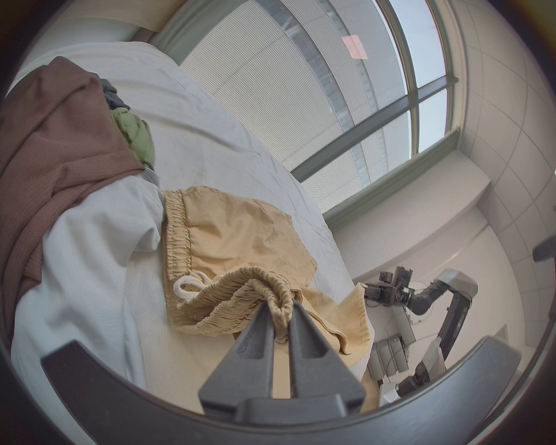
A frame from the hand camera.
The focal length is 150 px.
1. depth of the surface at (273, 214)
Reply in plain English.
In this image, the depth of the surface at (273, 214) is roughly 45cm.
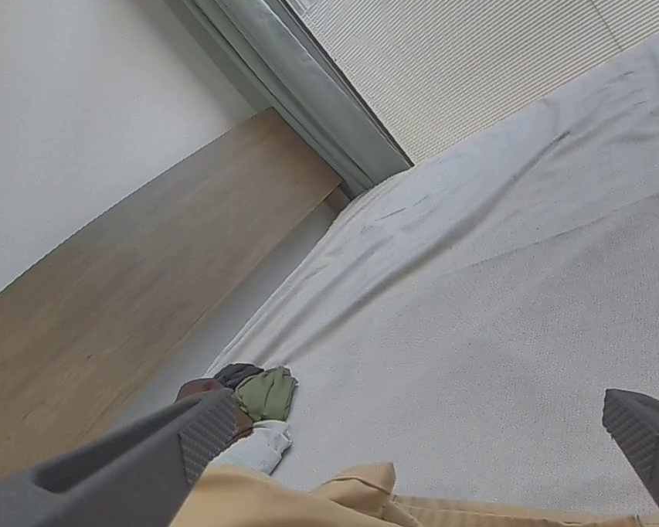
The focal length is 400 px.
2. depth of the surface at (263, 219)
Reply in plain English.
In this image, the depth of the surface at (263, 219) is roughly 129cm.
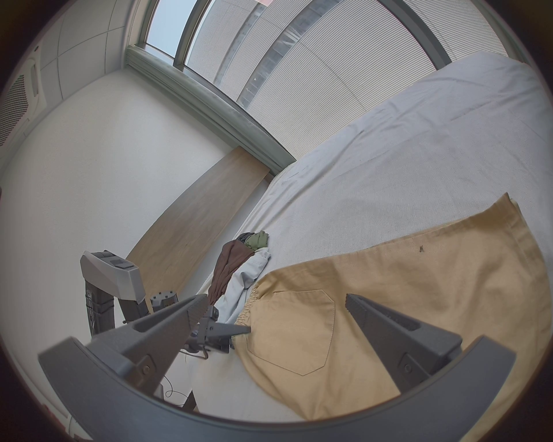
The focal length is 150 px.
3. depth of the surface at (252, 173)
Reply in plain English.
In this image, the depth of the surface at (252, 173) is roughly 130cm.
